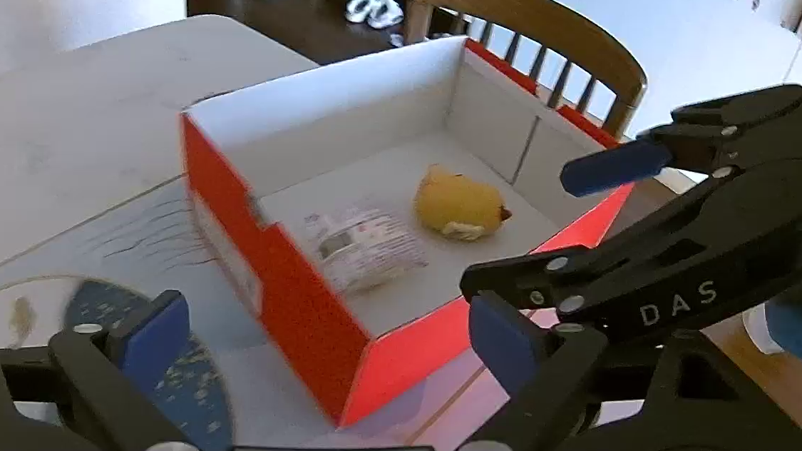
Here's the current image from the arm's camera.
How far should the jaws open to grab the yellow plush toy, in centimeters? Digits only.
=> 5.0
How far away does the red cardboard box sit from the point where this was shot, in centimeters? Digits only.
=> 27.5
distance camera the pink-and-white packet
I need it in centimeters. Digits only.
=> 35.5
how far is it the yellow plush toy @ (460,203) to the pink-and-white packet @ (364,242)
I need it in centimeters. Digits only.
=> 8.9
